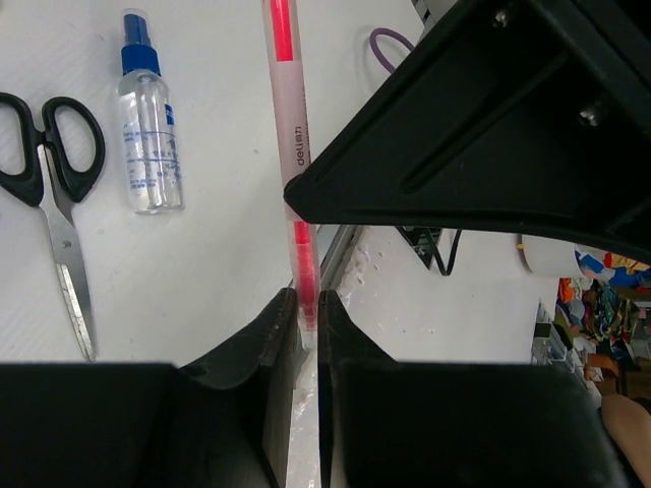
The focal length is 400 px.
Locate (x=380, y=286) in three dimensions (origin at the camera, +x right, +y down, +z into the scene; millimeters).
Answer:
(65, 40, 438)

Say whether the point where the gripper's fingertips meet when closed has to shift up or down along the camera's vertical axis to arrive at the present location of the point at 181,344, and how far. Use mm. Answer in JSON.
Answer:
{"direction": "down", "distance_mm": 48}

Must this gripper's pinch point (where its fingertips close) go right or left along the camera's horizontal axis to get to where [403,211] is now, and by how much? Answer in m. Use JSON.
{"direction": "right", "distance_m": 0.028}

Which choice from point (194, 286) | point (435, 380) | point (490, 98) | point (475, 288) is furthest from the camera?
point (475, 288)

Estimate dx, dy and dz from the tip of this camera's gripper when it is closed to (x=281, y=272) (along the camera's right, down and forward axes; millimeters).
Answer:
(-29, 3, 195)

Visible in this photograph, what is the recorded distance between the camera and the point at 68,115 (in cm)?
23.6

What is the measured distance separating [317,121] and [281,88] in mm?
289

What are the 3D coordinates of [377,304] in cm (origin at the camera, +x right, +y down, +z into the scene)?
(6.1, 5.9, 43.3)

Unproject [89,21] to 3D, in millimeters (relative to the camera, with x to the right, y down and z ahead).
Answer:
(-148, -146, 250)

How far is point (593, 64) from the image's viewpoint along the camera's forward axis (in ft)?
0.248

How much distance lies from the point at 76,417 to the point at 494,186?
0.099 m

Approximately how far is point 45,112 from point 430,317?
0.440 m

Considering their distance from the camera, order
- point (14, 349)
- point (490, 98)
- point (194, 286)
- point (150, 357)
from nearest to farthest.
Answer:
1. point (490, 98)
2. point (14, 349)
3. point (150, 357)
4. point (194, 286)

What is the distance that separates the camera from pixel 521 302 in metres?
0.729

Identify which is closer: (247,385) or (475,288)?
(247,385)

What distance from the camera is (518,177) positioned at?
0.098 meters

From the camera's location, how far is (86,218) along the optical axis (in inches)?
9.47

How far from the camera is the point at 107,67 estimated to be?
0.256m

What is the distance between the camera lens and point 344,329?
0.330 ft

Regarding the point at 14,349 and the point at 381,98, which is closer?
the point at 381,98

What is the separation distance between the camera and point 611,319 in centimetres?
304.3

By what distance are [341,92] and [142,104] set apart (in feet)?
0.767

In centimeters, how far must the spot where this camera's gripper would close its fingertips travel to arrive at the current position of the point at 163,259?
16.0

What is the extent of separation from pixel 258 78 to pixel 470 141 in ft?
0.952

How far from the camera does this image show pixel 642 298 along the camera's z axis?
303.9 cm

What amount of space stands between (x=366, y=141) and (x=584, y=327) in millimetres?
3613

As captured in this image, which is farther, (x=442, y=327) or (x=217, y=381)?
(x=442, y=327)
